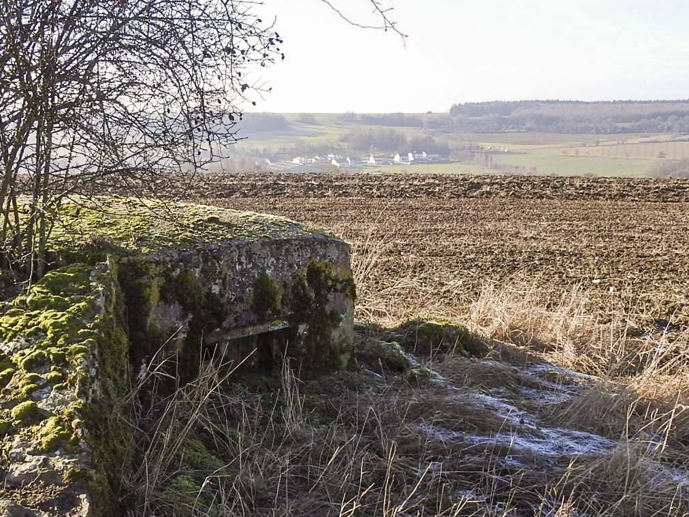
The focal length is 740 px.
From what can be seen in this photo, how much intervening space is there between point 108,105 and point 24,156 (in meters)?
0.47

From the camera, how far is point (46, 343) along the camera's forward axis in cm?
277

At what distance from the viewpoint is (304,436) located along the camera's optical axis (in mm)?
3454

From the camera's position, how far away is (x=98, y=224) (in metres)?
3.84

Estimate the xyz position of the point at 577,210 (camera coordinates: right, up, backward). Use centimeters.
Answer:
(445, 91, -1469)

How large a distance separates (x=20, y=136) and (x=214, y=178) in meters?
15.1

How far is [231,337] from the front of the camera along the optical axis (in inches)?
148

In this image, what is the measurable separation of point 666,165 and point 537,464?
56.9 meters

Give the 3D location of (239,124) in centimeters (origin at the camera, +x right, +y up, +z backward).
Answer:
(-58, 74, -405)

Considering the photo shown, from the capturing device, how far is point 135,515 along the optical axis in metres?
2.55

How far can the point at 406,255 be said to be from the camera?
31.8ft

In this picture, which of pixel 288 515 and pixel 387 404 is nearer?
pixel 288 515

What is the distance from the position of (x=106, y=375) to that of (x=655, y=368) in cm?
377

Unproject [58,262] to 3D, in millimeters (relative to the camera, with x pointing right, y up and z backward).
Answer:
(-1356, -19, -3383)

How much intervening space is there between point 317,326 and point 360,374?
0.44 meters

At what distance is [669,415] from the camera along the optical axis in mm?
4387

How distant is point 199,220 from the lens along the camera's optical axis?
404 cm

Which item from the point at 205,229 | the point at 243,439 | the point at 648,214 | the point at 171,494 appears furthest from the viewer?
the point at 648,214

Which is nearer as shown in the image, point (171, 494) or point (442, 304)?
point (171, 494)

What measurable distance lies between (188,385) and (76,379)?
85 centimetres

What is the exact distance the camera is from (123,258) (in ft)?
11.3

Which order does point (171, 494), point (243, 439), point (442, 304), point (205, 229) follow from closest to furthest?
point (171, 494) < point (243, 439) < point (205, 229) < point (442, 304)

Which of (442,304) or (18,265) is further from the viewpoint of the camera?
(442,304)
